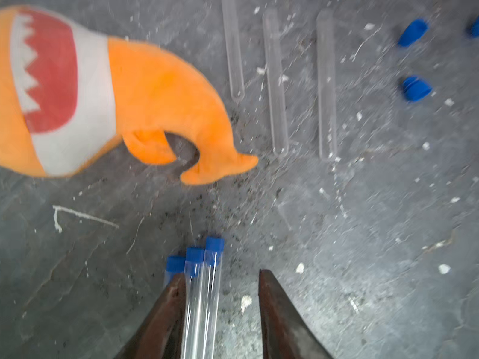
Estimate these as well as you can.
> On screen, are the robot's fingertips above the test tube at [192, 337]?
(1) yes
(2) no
1
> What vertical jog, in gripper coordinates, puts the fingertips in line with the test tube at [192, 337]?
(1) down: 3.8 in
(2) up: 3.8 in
1
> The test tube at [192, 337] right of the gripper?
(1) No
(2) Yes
1
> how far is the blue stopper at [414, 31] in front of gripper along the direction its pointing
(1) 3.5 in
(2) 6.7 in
2
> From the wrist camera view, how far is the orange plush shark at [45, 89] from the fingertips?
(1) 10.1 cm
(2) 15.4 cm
2
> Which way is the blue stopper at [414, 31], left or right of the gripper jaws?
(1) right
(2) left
1
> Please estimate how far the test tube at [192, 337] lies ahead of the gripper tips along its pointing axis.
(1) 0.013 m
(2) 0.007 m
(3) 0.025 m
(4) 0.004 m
3
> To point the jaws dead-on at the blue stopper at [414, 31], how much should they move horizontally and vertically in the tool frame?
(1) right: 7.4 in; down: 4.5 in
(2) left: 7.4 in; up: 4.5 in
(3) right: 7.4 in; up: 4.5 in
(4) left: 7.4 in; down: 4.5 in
3
